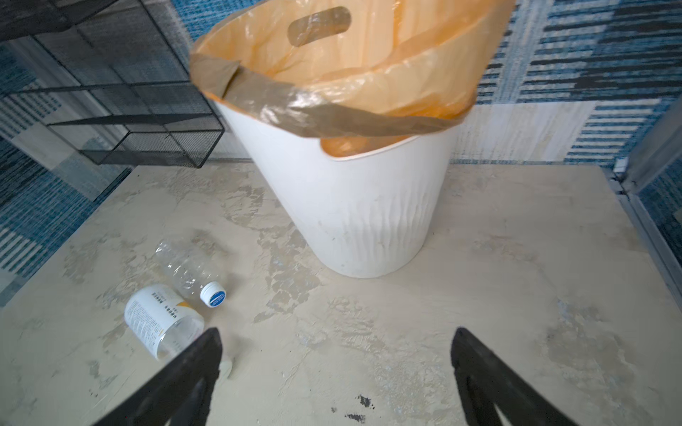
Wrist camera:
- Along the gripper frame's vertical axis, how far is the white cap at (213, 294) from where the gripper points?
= down 7.2 inches
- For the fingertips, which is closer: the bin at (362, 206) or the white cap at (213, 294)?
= bin
